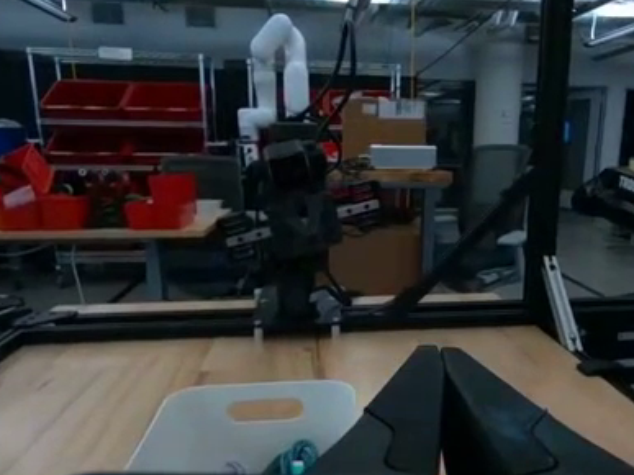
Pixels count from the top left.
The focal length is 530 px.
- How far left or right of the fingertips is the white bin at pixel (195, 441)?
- left by 16.0 cm
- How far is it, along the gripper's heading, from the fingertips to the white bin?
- 22.8 cm
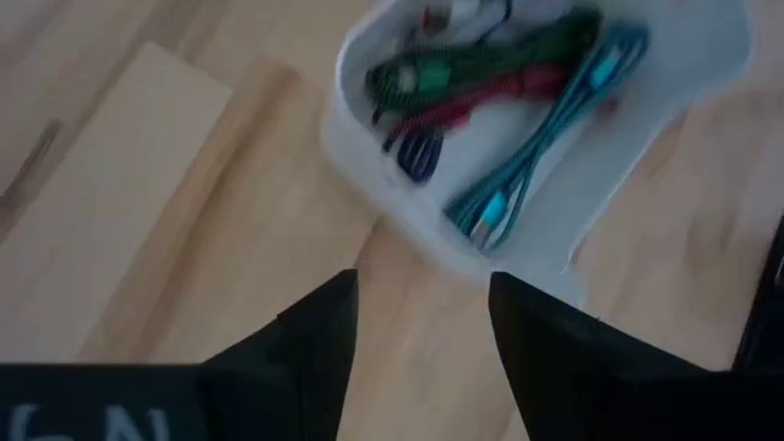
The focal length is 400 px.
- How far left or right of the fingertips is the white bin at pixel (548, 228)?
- right by 8.4 cm
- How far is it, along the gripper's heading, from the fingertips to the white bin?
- 13.1 cm
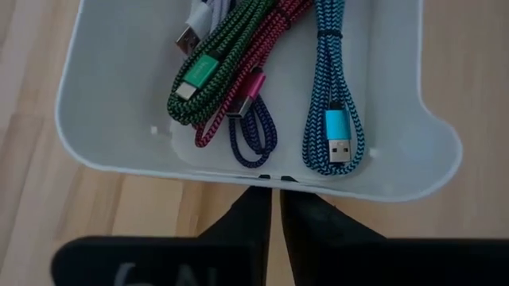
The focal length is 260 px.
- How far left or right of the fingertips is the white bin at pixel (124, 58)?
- left by 7.5 cm
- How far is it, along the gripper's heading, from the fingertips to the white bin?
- 3.5 cm
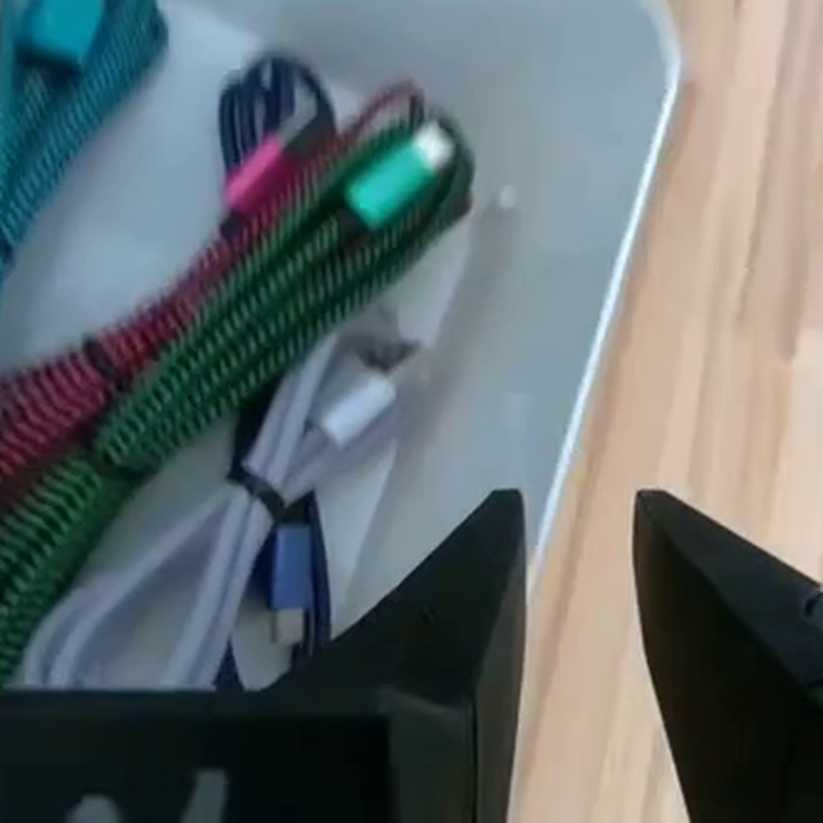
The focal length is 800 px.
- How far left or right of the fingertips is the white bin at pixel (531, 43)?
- left by 0.7 cm
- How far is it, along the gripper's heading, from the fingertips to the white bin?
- 9.6 cm
